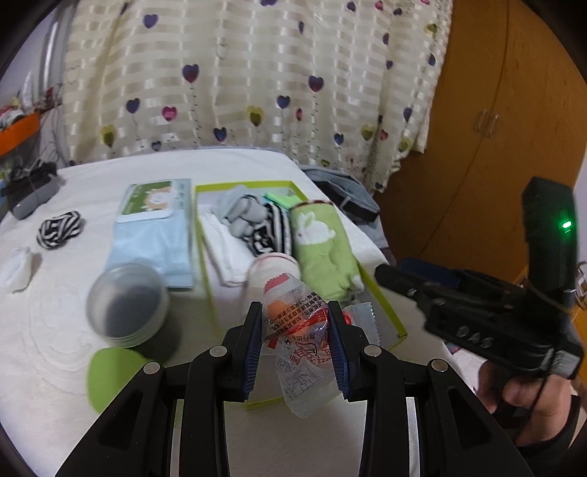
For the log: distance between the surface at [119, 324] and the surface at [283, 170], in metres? 0.419 metres
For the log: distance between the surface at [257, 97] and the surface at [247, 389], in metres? 0.751 metres
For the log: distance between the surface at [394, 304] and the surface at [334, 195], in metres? 0.486 metres
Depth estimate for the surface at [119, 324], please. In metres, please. 0.112 metres
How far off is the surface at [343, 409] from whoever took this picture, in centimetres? 15.1 centimetres
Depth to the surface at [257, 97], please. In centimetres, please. 59.4 centimetres
